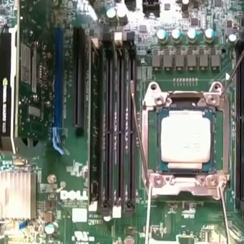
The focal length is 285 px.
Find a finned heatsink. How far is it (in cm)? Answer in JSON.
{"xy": [8, 195], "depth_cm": 25.2}
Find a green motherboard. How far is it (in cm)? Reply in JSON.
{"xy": [74, 226], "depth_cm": 25.9}
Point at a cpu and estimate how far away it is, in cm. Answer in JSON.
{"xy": [185, 139], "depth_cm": 24.5}
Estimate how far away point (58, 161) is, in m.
0.261
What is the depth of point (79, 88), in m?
0.250
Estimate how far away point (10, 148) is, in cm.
19.3
